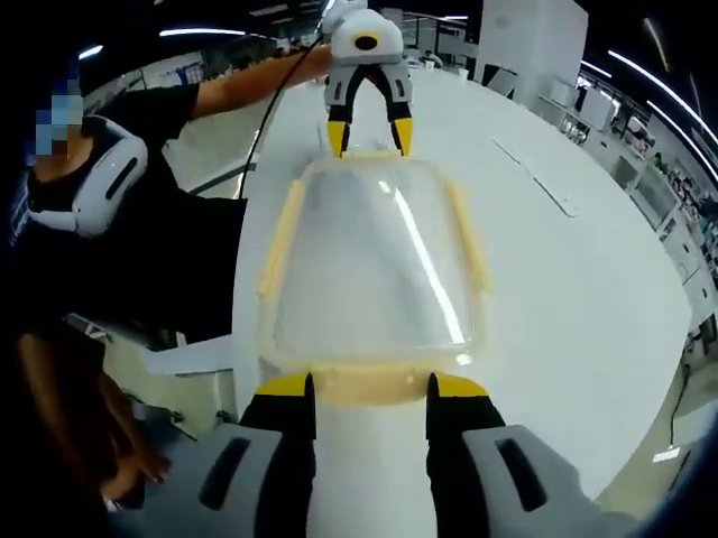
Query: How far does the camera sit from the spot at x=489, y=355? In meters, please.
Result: 0.211
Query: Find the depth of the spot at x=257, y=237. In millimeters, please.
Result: 305
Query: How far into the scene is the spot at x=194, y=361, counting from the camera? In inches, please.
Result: 11.0
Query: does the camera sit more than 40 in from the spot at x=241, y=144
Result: yep
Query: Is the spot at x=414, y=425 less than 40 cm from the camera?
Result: yep
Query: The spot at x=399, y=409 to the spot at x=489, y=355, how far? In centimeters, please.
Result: 10.6
